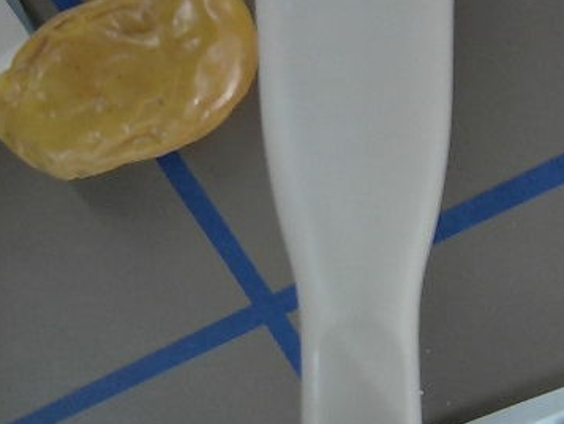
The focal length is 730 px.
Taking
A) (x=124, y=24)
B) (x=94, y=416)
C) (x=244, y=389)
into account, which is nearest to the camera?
(x=124, y=24)

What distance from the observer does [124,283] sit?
30.8 cm

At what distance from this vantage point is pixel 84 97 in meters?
0.225

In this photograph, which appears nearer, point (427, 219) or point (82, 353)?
point (427, 219)

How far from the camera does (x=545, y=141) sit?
250mm

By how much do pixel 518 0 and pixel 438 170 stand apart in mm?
139

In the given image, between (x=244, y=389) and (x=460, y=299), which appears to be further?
(x=244, y=389)

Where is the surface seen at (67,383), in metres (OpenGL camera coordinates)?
(-0.096, -0.076, -0.334)

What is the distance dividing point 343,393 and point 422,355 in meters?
0.175

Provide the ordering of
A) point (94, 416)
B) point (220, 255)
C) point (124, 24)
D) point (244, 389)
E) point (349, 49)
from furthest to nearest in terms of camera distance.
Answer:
point (94, 416) → point (244, 389) → point (220, 255) → point (124, 24) → point (349, 49)

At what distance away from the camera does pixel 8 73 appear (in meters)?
0.233

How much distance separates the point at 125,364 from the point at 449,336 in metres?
0.139

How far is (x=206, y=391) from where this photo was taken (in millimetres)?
319

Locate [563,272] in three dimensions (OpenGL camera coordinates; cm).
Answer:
(10.2, -2.2, -26.6)

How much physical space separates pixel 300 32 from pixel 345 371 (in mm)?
56

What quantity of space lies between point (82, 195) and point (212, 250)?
0.057 meters

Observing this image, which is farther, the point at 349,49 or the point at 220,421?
the point at 220,421

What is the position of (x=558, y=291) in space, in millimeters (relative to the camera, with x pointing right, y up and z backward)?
(102, -29, -269)

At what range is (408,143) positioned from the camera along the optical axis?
0.118 m

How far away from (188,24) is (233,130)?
6.0cm

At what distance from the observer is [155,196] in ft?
0.952

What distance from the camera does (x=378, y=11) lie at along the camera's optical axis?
113 mm

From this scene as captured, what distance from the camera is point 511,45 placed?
241mm
